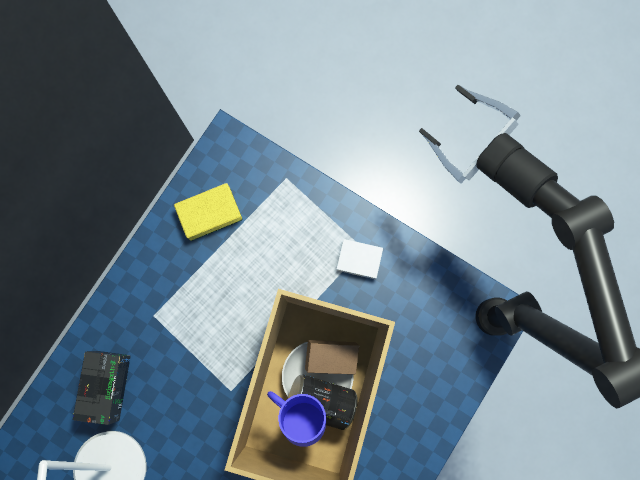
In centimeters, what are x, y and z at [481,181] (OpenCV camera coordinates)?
(47.7, -17.3, 199.5)

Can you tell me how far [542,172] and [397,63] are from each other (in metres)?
1.196

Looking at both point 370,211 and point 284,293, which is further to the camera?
point 370,211

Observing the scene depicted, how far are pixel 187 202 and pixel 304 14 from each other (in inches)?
39.26

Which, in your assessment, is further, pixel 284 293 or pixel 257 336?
pixel 257 336

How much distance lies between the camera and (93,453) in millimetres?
1272

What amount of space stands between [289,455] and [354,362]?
223 mm

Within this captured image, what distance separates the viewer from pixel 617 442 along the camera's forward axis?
6.179 ft

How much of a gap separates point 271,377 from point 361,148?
0.912 meters

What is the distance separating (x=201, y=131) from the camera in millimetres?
2019

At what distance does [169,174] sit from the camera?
1991mm

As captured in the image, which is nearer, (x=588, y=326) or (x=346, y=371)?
(x=346, y=371)

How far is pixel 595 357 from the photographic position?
2.917 ft

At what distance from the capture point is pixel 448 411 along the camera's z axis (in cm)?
130.0

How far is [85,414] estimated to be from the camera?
122.9 centimetres

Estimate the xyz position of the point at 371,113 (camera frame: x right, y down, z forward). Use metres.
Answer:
(0.154, -0.379, 2.026)

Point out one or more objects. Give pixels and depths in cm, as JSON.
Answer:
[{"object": "mug", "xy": [300, 418], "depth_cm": 115.5}, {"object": "sponge", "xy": [208, 212], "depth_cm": 131.8}]

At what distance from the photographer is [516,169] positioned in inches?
37.55
